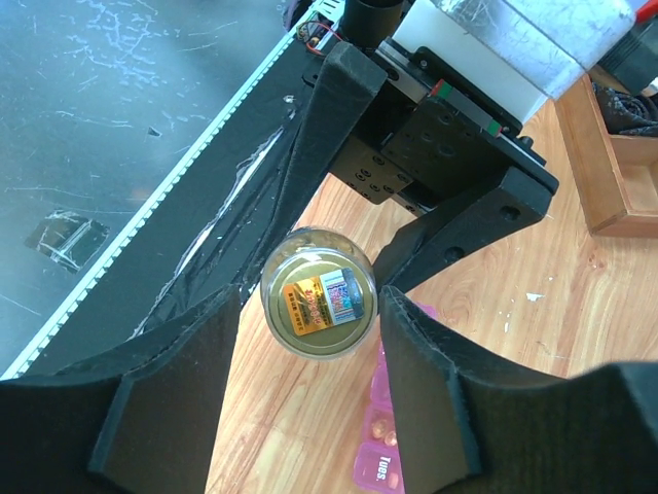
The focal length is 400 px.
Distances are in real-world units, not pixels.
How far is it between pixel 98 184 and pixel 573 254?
0.458 metres

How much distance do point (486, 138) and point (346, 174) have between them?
0.091 m

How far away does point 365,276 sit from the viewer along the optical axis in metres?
0.142

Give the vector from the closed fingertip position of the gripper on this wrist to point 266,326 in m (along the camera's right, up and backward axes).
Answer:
(-0.043, -0.049, -0.185)

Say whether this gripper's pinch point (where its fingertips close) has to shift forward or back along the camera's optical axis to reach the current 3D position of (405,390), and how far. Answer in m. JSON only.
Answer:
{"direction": "back", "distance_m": 0.043}

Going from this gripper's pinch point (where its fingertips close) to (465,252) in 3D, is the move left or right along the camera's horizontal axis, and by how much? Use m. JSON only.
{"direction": "right", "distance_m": 0.066}

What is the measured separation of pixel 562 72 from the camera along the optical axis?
9.4 cm

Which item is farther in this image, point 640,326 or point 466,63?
point 640,326

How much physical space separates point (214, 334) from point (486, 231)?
0.111 metres

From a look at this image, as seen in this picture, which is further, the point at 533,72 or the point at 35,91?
the point at 35,91

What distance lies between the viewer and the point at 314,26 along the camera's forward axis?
47.3 cm

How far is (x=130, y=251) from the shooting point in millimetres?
345

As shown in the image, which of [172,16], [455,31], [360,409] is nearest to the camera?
[455,31]

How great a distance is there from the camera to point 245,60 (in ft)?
1.447

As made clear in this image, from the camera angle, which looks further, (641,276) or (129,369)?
(641,276)

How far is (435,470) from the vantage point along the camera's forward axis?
78 mm

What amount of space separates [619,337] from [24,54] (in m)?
0.652

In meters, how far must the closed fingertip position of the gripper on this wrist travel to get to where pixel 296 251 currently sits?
0.018

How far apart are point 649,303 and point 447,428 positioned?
420 millimetres

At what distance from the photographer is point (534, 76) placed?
0.097m

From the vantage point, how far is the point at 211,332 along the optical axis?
117 mm

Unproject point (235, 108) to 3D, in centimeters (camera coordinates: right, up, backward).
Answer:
(-9.4, 14.1, -41.5)

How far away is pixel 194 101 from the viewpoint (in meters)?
0.413

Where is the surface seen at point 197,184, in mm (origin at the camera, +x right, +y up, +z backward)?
(-120, 56, -376)

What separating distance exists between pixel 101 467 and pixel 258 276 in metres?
0.288

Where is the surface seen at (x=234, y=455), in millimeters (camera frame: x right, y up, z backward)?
(-68, -157, -295)

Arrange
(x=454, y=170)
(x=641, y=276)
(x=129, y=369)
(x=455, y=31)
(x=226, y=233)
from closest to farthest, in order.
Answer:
(x=129, y=369)
(x=455, y=31)
(x=454, y=170)
(x=226, y=233)
(x=641, y=276)
